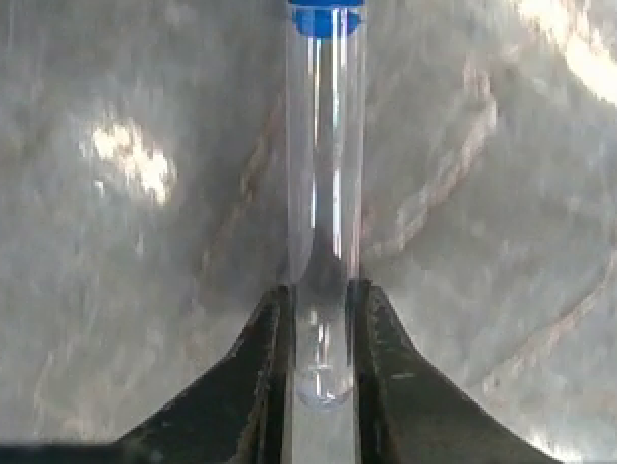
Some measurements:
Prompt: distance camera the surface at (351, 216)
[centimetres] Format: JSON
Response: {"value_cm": 15}

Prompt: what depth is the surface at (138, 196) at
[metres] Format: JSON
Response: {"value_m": 0.14}

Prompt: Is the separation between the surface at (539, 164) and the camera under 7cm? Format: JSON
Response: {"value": false}

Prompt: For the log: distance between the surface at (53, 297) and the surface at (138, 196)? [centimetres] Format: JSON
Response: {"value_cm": 3}

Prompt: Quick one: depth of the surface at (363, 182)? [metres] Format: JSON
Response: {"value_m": 0.15}

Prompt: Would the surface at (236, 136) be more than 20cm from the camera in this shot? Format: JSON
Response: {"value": false}

